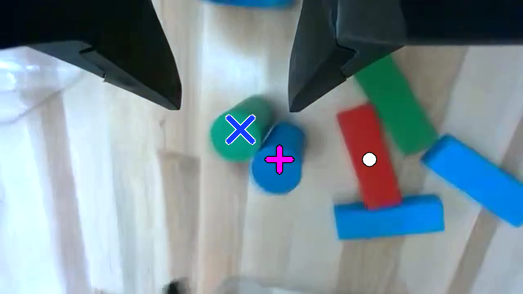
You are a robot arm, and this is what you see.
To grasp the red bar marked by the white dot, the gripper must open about 25 mm.
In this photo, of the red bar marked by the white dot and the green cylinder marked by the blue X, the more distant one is the red bar.
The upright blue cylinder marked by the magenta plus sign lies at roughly 148 mm from the camera.
